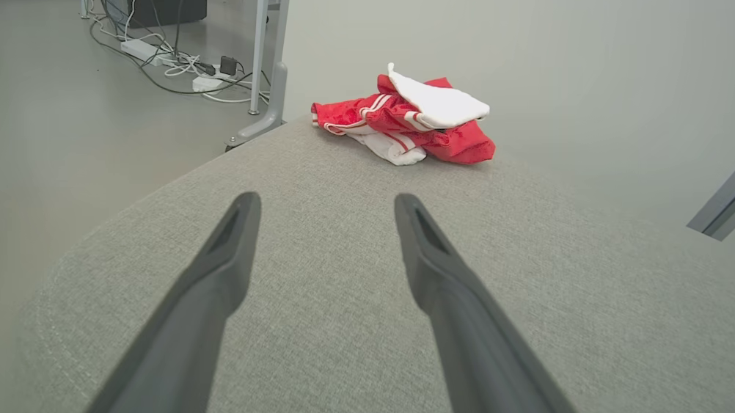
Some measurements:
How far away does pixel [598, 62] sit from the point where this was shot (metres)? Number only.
0.658

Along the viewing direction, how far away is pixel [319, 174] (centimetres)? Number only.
35.5

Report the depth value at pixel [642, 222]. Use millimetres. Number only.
417

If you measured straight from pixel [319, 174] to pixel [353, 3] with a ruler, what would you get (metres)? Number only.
0.631

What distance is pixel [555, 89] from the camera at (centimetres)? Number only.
71.0

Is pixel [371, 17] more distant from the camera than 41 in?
no

